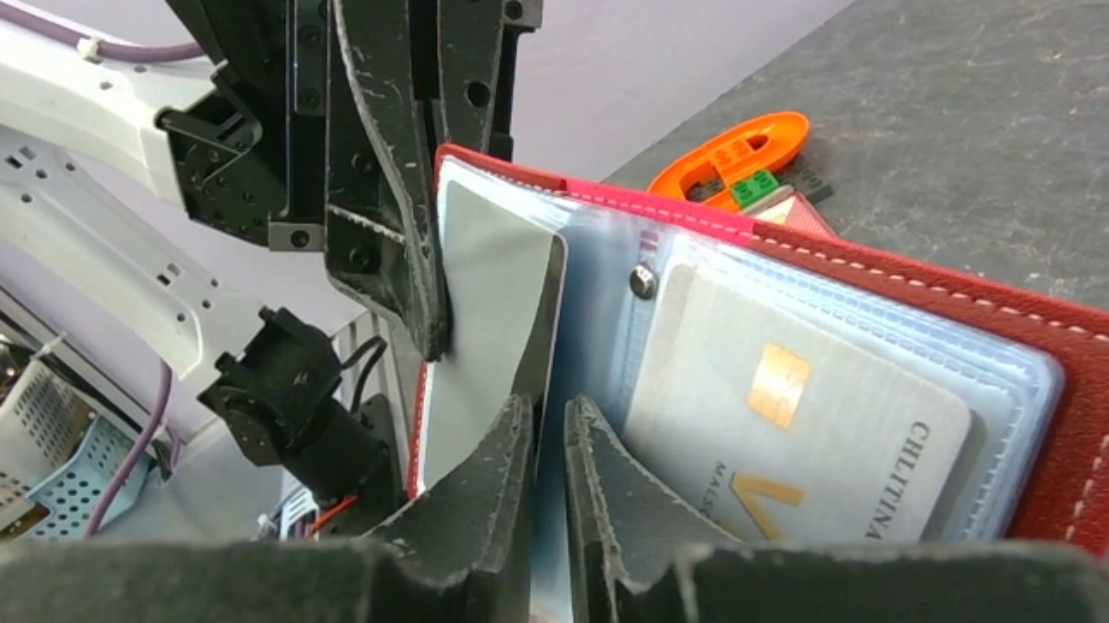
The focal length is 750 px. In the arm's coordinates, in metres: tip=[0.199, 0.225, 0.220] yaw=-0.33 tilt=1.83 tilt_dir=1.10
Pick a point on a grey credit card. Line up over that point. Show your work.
Grey credit card: pixel (503, 252)
Going straight down, the gripper lands at: (549, 407)
Offset right in the picture: about 0.002 m
Offset up in the picture: about 0.024 m
Picture right, in the arm's axes = (cos(yaw), sin(yaw)) = (cos(-0.33), sin(-0.33)) = (0.946, -0.324)
Picture up, in the arm's axes = (-sin(yaw), cos(yaw)) = (0.324, 0.946)
Move = offset right * picture right + offset up * picture up = 0.002 * (0.946, -0.324) + 0.024 * (0.324, 0.946) = (0.010, 0.022) m
Target = tip + move = (0.199, 0.225) + (0.010, 0.022) = (0.209, 0.247) m
Distance to move = sqrt(0.010^2 + 0.022^2) = 0.024 m
Lined up before the move (within 0.02 m)? 0.024 >= 0.02, so no
